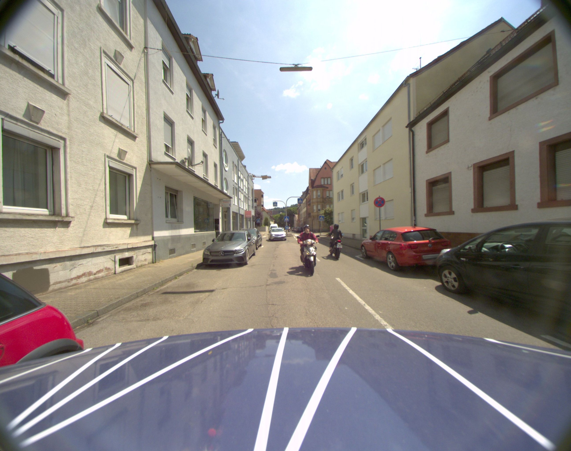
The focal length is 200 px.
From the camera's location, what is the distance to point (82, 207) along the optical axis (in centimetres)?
545

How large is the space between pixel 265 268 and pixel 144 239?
489 centimetres

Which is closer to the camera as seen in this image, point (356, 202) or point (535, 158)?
point (535, 158)

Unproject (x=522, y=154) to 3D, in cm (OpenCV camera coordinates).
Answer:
(701, -218, 595)

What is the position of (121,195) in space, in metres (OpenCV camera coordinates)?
(-5.98, -1.18, 7.26)

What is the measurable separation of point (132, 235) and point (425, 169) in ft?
43.4

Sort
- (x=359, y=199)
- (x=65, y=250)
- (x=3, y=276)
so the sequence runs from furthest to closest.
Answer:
(x=359, y=199)
(x=65, y=250)
(x=3, y=276)

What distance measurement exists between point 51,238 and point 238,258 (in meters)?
4.93

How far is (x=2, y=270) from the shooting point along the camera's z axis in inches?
150

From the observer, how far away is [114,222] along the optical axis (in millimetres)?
6673

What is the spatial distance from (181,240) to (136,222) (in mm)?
3121

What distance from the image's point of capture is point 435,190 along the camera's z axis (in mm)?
9705

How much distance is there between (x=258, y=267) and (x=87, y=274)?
17.4 feet

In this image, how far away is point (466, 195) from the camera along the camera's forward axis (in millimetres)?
7783

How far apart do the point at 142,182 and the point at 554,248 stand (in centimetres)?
1098

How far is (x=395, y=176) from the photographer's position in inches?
508

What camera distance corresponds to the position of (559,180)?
5.31 meters

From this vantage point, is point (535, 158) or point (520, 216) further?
point (520, 216)

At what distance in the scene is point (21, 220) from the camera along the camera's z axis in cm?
429

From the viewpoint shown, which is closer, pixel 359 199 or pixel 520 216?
pixel 520 216

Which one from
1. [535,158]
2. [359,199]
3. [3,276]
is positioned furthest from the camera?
[359,199]

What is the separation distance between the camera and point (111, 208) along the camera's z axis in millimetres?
7193

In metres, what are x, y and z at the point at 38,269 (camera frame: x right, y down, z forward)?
(-5.46, 0.92, 4.41)
